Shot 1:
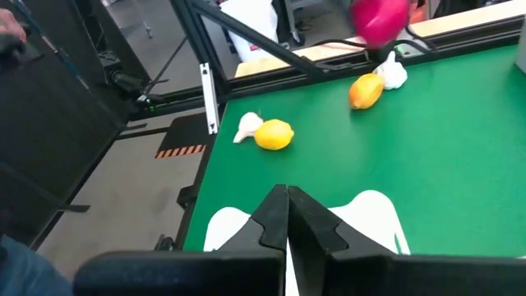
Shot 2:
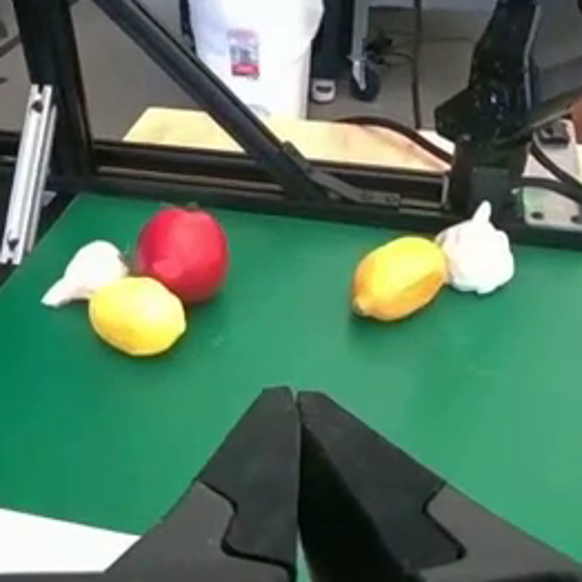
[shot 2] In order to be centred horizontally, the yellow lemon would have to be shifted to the right.
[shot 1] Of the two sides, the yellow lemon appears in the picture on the right.
